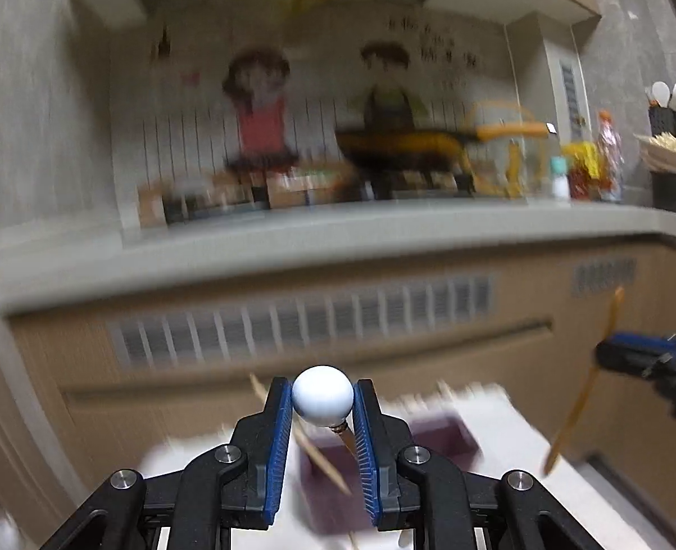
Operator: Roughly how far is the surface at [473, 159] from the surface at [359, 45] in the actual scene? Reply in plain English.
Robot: The vector from the surface at [473, 159] to the surface at [359, 45] has a length of 519 mm.
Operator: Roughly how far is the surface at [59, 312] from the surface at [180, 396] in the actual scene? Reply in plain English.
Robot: The vector from the surface at [59, 312] to the surface at [180, 396] has a length of 226 mm.
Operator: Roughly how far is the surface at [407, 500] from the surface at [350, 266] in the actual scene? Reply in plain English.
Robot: The vector from the surface at [407, 500] to the surface at [350, 266] has a length of 400 mm.
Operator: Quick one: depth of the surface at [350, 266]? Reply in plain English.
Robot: Measured from the camera, the surface at [350, 266] is 460 mm away.
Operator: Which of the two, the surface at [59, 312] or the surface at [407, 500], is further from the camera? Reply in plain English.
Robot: Of the pair the surface at [59, 312] and the surface at [407, 500], the one farther out is the surface at [59, 312].
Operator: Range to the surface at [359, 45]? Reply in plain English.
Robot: The surface at [359, 45] has a depth from the camera of 903 mm.
